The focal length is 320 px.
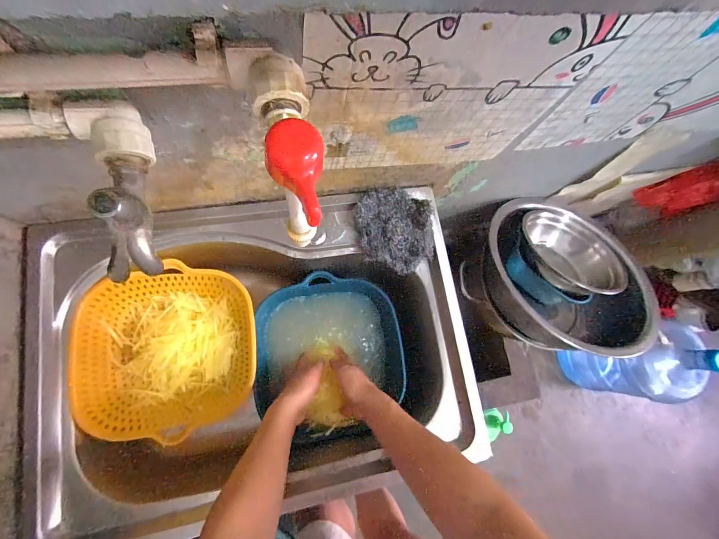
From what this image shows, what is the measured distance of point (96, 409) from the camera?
46.0 cm

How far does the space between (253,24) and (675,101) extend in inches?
20.85

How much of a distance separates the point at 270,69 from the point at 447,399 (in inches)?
18.96

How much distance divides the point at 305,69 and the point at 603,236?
0.741m

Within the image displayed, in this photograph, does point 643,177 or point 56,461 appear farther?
point 643,177

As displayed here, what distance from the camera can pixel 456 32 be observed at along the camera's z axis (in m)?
0.256

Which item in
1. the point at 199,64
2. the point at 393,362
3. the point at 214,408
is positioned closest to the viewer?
the point at 199,64

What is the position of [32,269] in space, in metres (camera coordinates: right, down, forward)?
(-0.441, 0.000, 0.437)

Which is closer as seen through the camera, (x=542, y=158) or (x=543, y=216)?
(x=542, y=158)

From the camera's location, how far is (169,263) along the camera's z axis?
0.499 meters

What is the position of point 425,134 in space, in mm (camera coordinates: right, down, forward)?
(79, -164, 392)

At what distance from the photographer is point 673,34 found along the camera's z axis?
301 mm

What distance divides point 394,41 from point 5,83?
261mm

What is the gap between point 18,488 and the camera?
1.263 feet

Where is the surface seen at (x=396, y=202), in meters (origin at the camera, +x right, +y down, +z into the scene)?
(0.058, -0.106, 0.515)

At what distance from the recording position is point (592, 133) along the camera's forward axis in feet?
1.532

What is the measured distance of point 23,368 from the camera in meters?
0.414

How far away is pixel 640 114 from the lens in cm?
44.3

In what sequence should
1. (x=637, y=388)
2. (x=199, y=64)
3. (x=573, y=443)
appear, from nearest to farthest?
(x=199, y=64) < (x=637, y=388) < (x=573, y=443)

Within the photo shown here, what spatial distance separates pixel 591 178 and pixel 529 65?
0.454 metres

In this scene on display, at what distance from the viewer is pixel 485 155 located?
0.479 m

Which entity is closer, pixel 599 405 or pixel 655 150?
pixel 655 150

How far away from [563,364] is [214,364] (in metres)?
1.261
